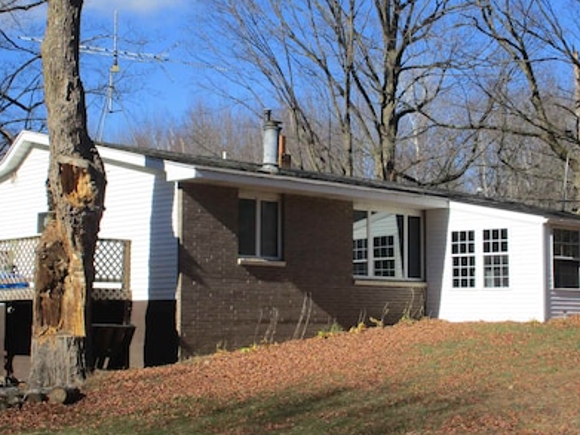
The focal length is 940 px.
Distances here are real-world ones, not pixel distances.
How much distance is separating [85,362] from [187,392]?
1984 mm

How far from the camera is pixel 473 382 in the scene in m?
12.8

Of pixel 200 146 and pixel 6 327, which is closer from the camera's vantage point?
pixel 6 327

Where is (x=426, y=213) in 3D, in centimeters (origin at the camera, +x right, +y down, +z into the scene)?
(330, -11, 2265)

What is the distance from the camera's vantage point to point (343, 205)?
67.1ft

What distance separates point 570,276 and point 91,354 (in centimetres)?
1171

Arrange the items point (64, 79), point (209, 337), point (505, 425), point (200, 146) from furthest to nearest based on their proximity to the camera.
point (200, 146) > point (209, 337) > point (64, 79) > point (505, 425)

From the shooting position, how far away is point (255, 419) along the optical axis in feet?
38.2

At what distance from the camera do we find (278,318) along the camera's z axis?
1863cm

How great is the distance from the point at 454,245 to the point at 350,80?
578 inches

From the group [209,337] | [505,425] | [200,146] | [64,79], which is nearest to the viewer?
[505,425]

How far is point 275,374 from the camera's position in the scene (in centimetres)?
1441

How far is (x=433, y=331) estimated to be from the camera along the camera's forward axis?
59.5ft

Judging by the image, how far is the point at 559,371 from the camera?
1308 cm

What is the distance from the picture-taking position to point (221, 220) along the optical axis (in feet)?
58.3

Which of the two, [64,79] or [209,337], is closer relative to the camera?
[64,79]

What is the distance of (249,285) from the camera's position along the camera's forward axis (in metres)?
18.2

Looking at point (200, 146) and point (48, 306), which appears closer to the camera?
point (48, 306)

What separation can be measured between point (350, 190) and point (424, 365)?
6.13m

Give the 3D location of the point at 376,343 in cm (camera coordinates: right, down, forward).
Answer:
(154, 226, 1688)

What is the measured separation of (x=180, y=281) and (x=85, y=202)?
9.79 feet

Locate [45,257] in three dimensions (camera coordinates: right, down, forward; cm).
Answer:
(-381, 62, 1481)

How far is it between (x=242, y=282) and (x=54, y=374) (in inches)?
181
